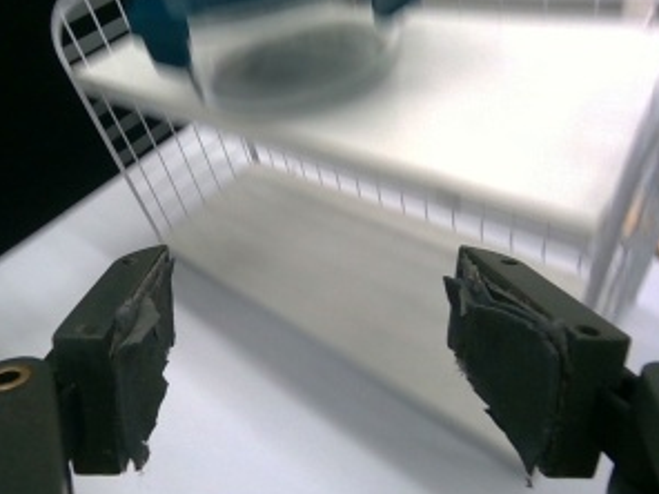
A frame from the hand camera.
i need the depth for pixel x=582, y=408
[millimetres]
71 millimeters
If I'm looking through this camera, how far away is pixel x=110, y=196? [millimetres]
584 millimeters
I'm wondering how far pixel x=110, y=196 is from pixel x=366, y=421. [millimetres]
433 millimeters
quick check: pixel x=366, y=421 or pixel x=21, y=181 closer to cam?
pixel x=366, y=421
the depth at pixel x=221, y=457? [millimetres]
332 millimeters
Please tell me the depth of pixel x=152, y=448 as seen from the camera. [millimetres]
343 millimeters
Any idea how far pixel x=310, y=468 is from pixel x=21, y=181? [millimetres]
968 millimeters
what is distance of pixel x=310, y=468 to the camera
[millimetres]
318 millimeters
